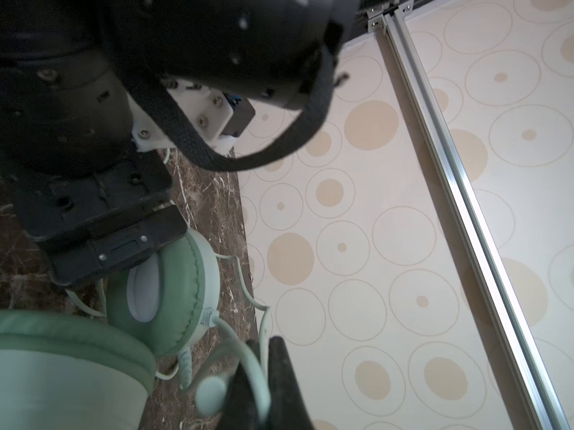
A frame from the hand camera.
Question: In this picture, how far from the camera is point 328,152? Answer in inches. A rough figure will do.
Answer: around 21 in

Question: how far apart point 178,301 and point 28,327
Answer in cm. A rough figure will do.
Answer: around 8 cm

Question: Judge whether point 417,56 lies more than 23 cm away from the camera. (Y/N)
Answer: Y

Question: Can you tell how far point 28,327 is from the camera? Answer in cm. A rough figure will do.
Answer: around 10 cm

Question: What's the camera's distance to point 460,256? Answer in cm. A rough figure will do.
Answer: around 44 cm

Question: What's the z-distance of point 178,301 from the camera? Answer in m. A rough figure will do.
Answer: around 0.17 m

